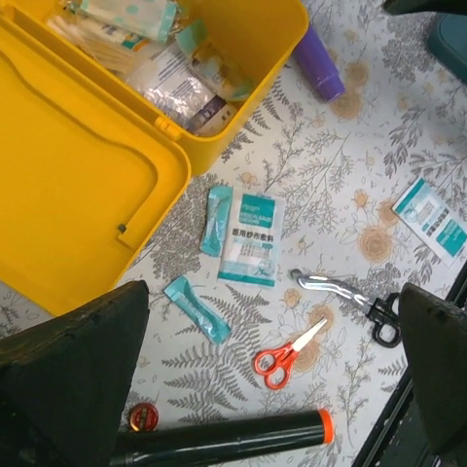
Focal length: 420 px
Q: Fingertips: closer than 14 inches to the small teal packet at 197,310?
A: yes
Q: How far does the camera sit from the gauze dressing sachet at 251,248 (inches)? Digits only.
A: 17.2
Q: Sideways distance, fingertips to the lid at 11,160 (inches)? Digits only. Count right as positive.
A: -8.0
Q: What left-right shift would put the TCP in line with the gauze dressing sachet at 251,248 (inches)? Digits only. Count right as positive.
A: -0.9
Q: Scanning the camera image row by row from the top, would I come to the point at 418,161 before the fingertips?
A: yes
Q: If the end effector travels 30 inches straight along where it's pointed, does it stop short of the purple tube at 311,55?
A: no
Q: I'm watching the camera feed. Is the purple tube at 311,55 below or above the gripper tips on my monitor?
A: above
